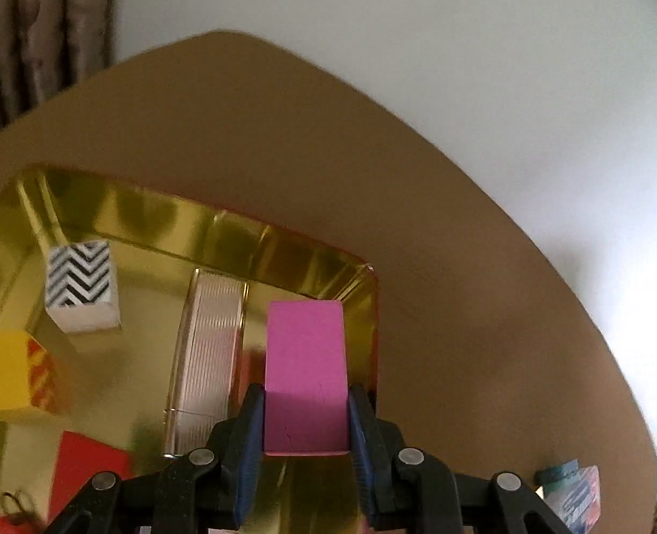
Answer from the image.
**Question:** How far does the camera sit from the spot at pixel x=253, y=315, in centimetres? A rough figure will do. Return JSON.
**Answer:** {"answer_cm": 16}

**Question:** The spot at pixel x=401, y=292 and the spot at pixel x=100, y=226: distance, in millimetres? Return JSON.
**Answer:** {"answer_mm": 192}

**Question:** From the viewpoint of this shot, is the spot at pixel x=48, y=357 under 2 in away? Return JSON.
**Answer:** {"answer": false}

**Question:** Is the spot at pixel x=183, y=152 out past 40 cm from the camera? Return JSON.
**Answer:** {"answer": false}

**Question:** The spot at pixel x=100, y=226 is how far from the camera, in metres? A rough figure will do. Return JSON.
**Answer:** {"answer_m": 0.14}

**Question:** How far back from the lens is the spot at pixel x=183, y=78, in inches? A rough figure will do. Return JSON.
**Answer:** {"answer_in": 10}

